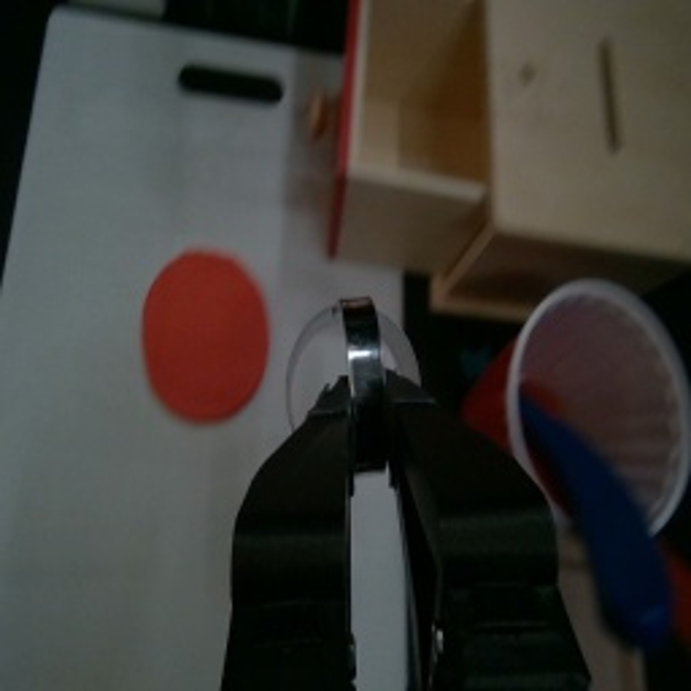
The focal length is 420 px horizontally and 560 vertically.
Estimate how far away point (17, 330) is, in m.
0.298
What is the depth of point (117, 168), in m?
0.332
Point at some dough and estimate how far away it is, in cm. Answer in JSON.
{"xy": [209, 333], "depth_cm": 30.7}
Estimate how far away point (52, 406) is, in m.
0.291
